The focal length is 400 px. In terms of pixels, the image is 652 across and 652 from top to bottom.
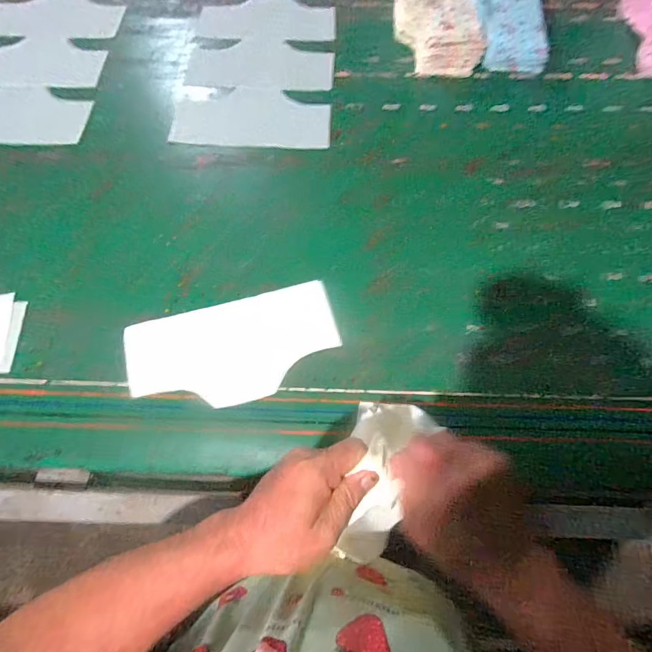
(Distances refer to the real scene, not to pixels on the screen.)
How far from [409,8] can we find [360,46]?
129 mm

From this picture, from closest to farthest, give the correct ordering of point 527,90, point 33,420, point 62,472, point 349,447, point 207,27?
point 349,447 < point 62,472 < point 33,420 < point 527,90 < point 207,27

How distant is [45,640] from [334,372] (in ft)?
1.395

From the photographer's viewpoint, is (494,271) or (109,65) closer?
(494,271)

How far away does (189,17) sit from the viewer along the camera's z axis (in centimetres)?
99.5

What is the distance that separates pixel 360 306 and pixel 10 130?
92.3 centimetres

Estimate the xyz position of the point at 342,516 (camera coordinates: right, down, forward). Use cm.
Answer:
(1.4, 15.4, 32.1)

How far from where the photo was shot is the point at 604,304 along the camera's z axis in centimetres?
64.8

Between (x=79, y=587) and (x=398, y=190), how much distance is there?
0.707 meters

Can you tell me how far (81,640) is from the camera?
29.3 cm

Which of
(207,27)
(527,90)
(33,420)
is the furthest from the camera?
(207,27)

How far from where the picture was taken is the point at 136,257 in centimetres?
70.2

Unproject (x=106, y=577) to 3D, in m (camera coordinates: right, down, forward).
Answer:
(-0.177, 0.202, 0.321)

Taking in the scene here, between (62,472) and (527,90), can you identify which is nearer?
(62,472)

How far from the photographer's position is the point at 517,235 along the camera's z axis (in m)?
0.701

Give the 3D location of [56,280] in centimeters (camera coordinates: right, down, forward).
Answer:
(-44.3, -7.4, 65.4)

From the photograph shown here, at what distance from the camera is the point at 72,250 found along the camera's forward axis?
0.670 metres

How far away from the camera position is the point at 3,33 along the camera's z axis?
3.296 feet

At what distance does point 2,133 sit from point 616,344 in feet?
4.287

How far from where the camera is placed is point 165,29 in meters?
0.981

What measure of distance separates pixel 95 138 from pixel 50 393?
53.1 centimetres

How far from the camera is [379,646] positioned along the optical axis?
0.970 ft

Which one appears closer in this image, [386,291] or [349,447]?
[349,447]
